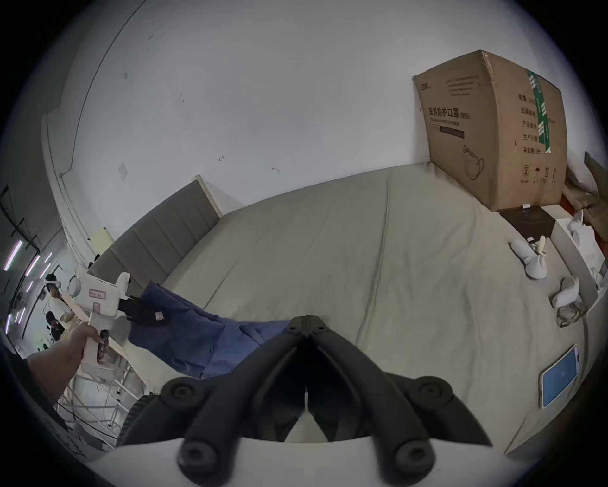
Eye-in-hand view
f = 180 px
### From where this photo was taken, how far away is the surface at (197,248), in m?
It's about 0.956 meters away.

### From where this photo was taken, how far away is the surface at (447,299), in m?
0.257 meters or so.

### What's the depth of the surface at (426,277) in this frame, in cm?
Roughly 31.5 centimeters.

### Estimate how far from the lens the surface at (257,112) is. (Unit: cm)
Close to 83.6 centimeters.

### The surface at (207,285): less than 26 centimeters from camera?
Nope

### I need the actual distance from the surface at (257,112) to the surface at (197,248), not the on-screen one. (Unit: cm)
About 87.8 centimeters.

